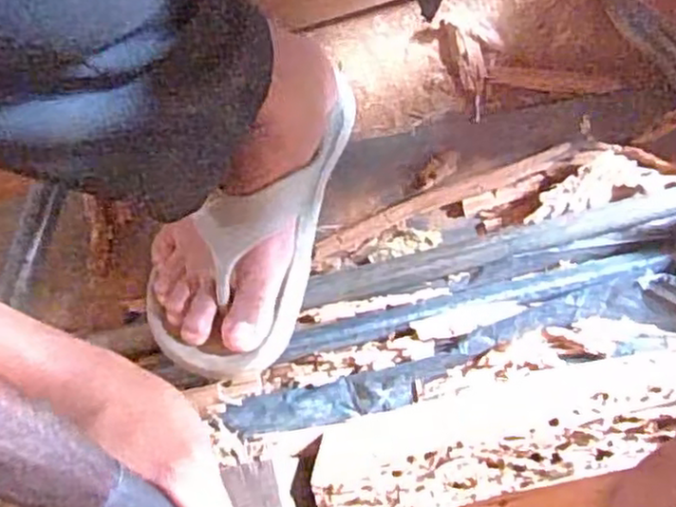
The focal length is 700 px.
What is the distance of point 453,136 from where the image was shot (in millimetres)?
593

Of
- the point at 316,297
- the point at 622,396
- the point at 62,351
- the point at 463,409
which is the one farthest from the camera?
the point at 316,297

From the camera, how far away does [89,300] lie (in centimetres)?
57.8

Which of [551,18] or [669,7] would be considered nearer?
[669,7]

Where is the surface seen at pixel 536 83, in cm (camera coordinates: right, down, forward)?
(17.3, -14.6, 59.4)

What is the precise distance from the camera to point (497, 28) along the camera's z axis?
2.038ft

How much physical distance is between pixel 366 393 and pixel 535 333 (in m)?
0.14

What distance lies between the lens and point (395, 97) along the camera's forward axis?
62.2cm

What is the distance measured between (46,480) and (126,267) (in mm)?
355

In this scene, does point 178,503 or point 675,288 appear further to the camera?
point 675,288

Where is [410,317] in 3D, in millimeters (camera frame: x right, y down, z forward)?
(57, 49, 525)

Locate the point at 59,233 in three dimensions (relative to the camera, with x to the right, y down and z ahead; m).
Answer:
(-0.208, -0.013, 0.592)

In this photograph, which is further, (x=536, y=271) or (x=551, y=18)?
(x=551, y=18)

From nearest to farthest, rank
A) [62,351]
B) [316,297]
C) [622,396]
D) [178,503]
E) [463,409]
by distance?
[178,503], [62,351], [622,396], [463,409], [316,297]

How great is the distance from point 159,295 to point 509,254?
0.26 metres

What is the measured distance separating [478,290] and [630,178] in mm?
155

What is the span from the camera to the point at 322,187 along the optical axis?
1.914ft

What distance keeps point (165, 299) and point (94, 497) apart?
0.28m

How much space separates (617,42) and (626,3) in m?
0.03

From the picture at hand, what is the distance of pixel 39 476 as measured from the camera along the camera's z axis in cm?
24.7

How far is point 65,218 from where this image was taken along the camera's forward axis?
0.60 m

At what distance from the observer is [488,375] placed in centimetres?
51.5

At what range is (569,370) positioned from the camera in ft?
1.65
